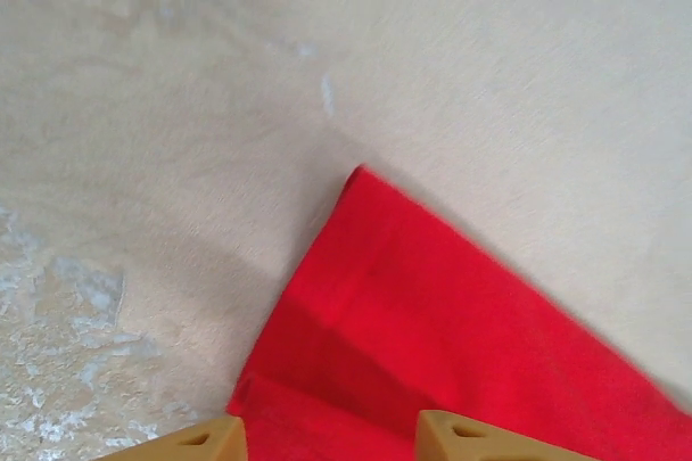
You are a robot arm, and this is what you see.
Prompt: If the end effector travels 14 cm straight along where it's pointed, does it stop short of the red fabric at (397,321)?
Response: no

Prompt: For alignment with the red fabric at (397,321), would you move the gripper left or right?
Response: right

